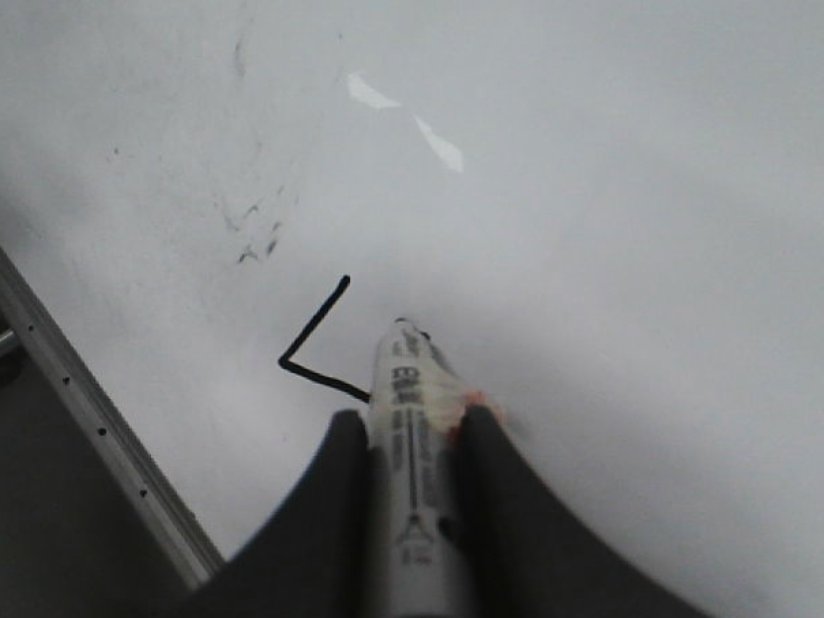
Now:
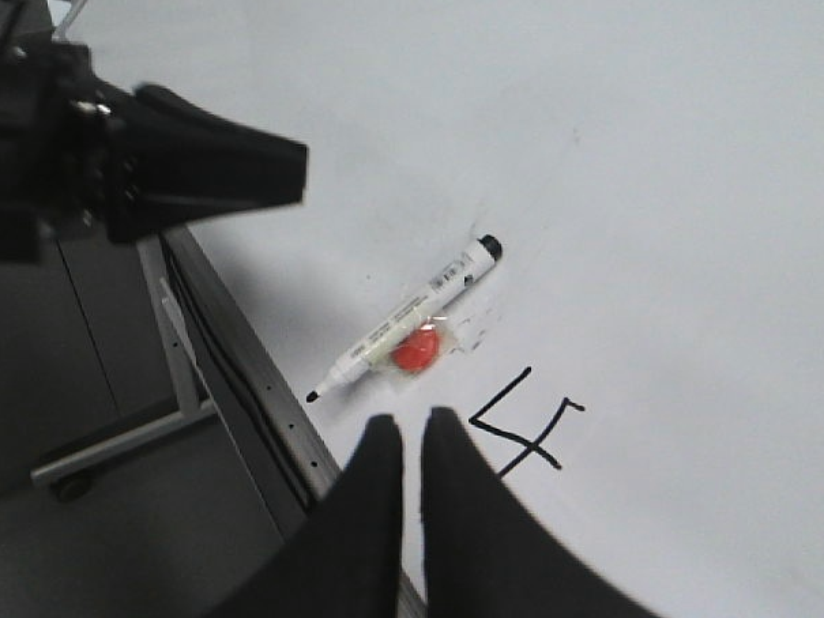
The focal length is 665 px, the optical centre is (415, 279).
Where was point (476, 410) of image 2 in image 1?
[286, 346]
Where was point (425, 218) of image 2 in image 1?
[170, 45]
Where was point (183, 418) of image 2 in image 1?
hidden
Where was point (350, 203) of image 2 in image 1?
[69, 34]
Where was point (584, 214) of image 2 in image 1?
[395, 4]
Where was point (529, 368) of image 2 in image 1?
[346, 277]
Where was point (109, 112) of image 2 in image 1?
moved
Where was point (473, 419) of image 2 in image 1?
[283, 361]
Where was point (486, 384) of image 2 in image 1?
[294, 306]
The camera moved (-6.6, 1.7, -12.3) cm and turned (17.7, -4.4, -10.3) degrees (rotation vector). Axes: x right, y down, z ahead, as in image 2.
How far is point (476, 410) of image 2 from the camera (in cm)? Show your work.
In image 1: (286, 346)
Lens distortion: small
With the camera's turn undone = (286, 346) rotated by (-17.7, 4.4, 10.3) degrees = (301, 542)
Disparity in x = 301 - 476 = -175 px
Pixels from centre = 301 - 415 = -114 px
Depth = (focal length * move right - pixels from centre * move ahead) / disparity = (665 * (-6.6) - (-114) * (-12.3)) / (-175) = (-4389 - 1402.2) / (-175) = -5791.2 / (-175) = 33.1 cm
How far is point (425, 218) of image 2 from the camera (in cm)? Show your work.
In image 1: (170, 45)
Lens distortion: small
With the camera's turn undone = (170, 45) rotated by (-17.7, 4.4, 10.3) degrees = (264, 230)
Disparity in x = 264 - 425 = -161 px
Pixels from centre = 264 - 415 = -151 px
Depth = (focal length * move right - pixels from centre * move ahead) / disparity = (665 * (-6.6) - (-151) * (-12.3)) / (-161) = (-4389 - 1857.3) / (-161) = -6246.3 / (-161) = 38.8 cm
